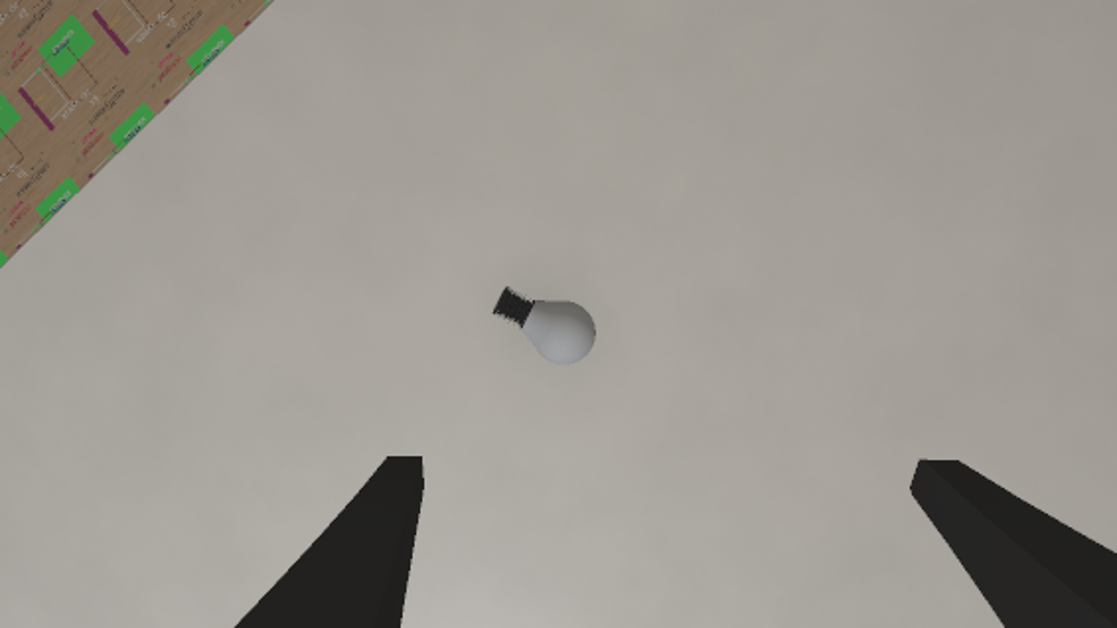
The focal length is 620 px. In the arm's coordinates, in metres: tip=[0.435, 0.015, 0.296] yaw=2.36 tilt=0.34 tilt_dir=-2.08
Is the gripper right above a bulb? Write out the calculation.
Bulb: at (551, 326)
Spot straight below the gripper: (610, 323)
Error right in the picture ≈ -0.030 m
Error up in the picture ≈ 0.002 m
Picture right, in the arm's axes = (cos(yaw), sin(yaw)) = (cos(2.36), sin(2.36)) = (-0.710, 0.704)
Picture up, in the arm's axes = (-sin(yaw), cos(yaw)) = (-0.704, -0.710)
Move = error right × picture right + error up × picture up = -0.030 × (-0.710, 0.704) + 0.002 × (-0.704, -0.710) = (0.020, -0.023) m
Target = tip + move = (0.435, 0.015) + (0.020, -0.023) = (0.455, -0.008) m
Length of the move = √(0.020² + (-0.023)²) = 0.030 m
Lined up (within 0.02 m)? 0.030 ≥ 0.02, so no
